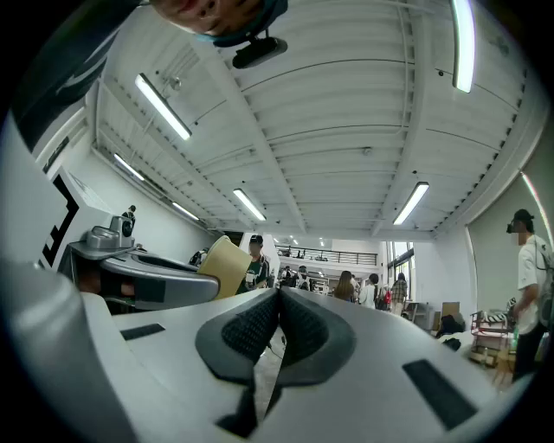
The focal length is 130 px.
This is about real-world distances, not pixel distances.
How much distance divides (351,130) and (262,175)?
1.835 metres

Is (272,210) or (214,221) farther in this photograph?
(214,221)

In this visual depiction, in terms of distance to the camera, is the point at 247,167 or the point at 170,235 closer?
the point at 247,167

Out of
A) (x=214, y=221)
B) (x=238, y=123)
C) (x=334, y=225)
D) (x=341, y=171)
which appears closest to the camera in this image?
(x=238, y=123)

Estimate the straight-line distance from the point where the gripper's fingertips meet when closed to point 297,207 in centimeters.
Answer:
327.6

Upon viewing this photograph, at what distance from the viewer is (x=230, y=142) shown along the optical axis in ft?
6.808

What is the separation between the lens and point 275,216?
4228 mm

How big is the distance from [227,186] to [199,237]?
3366 mm

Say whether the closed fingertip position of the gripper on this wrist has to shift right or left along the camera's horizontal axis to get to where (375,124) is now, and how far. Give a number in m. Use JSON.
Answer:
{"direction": "right", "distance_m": 1.262}

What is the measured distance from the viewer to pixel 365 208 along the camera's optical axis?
8.975 feet

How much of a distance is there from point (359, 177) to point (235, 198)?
127.50 inches

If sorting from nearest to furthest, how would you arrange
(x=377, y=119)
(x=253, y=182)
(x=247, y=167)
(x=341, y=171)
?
1. (x=377, y=119)
2. (x=341, y=171)
3. (x=247, y=167)
4. (x=253, y=182)

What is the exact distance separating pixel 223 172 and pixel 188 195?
2598mm

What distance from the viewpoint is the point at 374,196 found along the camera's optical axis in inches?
92.88

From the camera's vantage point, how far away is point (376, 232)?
324.1cm

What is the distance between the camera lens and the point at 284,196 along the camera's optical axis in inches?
114.57

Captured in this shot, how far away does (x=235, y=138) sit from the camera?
6.544 feet

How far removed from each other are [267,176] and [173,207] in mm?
4284

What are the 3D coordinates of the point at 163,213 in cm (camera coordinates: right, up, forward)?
(-450.4, 26.1, 409.7)

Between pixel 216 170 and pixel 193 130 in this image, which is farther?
pixel 216 170

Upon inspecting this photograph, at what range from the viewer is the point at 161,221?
4.061 m

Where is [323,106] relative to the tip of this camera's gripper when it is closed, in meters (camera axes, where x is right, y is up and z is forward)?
(0.558, 1.469, 1.178)

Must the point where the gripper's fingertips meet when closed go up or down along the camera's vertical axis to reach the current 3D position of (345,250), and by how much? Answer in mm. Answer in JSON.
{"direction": "down", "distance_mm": 1385}

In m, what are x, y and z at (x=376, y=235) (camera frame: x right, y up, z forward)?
(2.943, -0.480, 3.427)

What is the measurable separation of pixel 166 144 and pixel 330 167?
3.523 m

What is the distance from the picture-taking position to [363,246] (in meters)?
5.475

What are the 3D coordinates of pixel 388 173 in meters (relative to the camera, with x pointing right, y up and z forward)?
(1.883, 0.804, 1.800)
